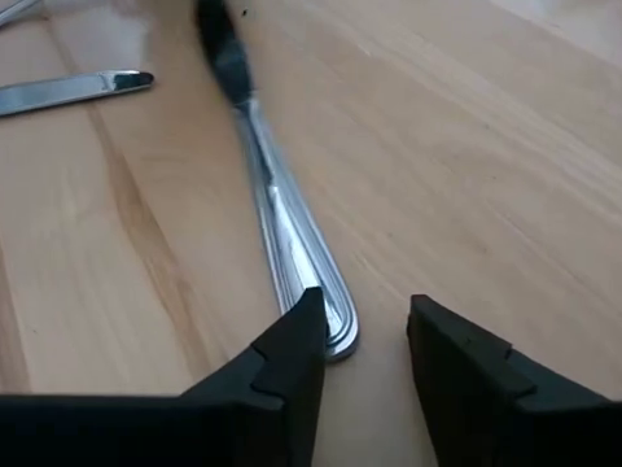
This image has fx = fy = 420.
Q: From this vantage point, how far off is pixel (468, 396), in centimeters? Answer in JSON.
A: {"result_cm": 7}
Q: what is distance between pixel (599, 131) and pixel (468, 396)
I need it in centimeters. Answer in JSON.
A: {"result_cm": 11}
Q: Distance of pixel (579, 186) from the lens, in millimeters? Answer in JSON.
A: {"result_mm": 120}
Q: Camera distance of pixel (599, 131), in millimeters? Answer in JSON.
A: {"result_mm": 131}
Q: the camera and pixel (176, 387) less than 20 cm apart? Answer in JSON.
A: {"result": true}
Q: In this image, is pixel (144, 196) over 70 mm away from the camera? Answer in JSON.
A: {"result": true}
